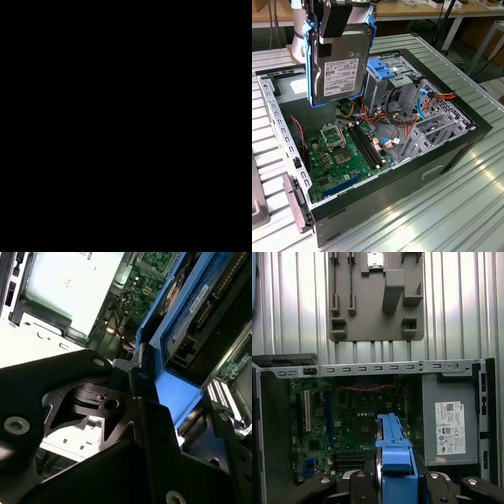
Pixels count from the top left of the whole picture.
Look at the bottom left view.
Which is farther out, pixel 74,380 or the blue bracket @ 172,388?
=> The blue bracket @ 172,388
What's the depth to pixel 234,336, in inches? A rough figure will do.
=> 5 inches
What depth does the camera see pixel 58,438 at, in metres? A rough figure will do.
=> 0.59 metres
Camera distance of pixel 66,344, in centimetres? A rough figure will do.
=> 30 centimetres
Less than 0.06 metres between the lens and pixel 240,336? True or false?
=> False
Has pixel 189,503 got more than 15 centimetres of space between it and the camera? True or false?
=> False
